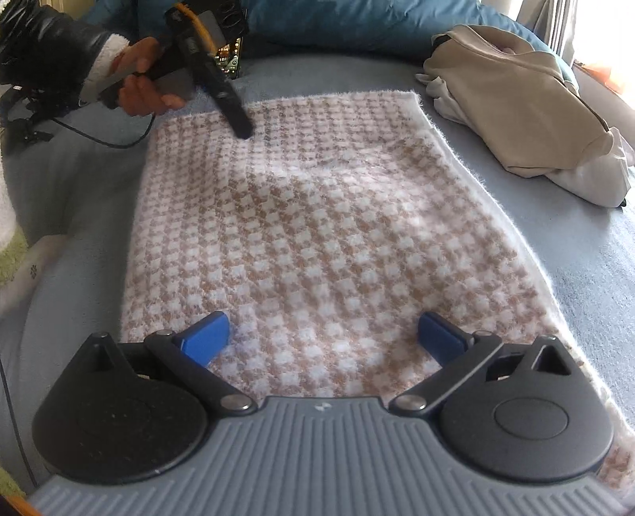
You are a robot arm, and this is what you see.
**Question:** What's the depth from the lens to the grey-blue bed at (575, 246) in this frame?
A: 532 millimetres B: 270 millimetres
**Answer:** B

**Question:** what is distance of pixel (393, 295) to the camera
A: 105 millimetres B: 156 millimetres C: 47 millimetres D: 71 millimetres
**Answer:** B

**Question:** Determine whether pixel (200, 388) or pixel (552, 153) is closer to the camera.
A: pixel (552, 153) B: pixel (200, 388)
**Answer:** B

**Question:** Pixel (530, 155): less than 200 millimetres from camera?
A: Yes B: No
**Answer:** B

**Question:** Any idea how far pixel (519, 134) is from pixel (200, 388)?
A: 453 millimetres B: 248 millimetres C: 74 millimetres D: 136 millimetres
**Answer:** A

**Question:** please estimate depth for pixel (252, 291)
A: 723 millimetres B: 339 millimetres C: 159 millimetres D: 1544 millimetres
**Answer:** C

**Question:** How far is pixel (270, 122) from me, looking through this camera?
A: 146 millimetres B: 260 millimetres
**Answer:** B

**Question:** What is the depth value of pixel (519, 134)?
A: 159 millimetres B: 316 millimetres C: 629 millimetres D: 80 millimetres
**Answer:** B

